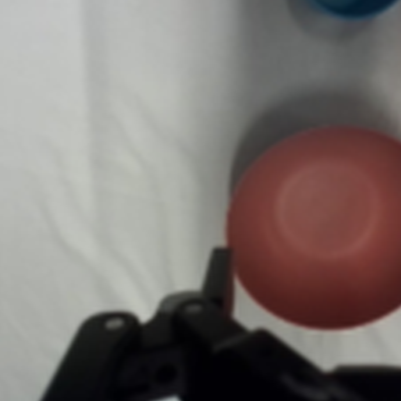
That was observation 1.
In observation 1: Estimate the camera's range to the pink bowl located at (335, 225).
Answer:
0.39 m.
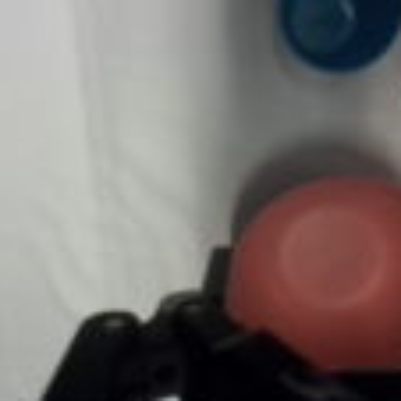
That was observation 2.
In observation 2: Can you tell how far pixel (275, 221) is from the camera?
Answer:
0.35 m.
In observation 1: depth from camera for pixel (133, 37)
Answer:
0.37 m.
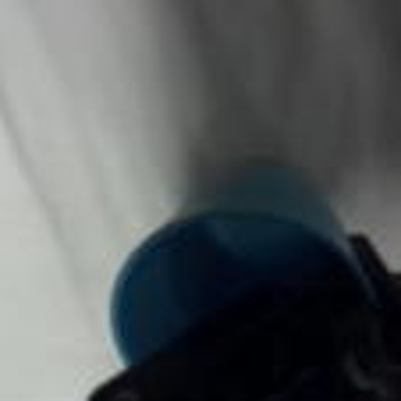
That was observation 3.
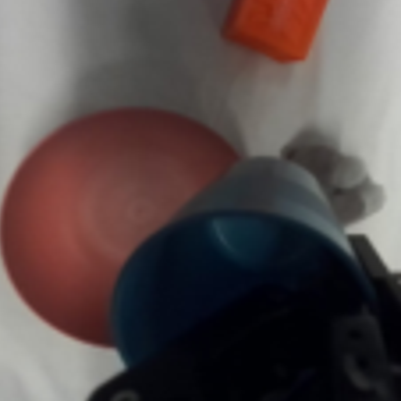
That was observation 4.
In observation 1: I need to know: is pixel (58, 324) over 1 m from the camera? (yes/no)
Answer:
No.
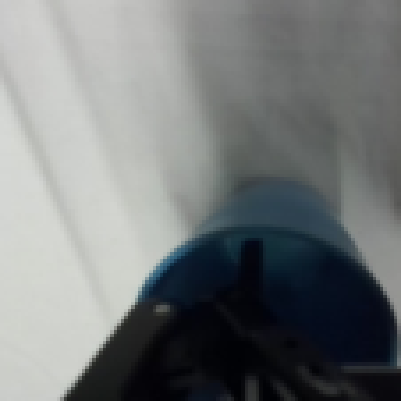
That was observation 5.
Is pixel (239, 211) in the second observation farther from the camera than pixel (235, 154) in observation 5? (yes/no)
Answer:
Yes.
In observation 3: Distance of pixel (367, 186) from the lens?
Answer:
0.19 m.
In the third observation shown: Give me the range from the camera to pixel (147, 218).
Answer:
0.22 m.
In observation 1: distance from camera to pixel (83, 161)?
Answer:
0.41 m.
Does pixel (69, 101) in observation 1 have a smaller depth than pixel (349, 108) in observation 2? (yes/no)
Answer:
No.
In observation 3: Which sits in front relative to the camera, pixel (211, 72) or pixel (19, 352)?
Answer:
Pixel (211, 72).
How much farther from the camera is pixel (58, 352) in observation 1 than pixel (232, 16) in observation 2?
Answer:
0.14 m.
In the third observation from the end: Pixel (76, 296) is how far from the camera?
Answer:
0.24 m.
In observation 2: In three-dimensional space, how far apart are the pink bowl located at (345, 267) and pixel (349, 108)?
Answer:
0.14 m.
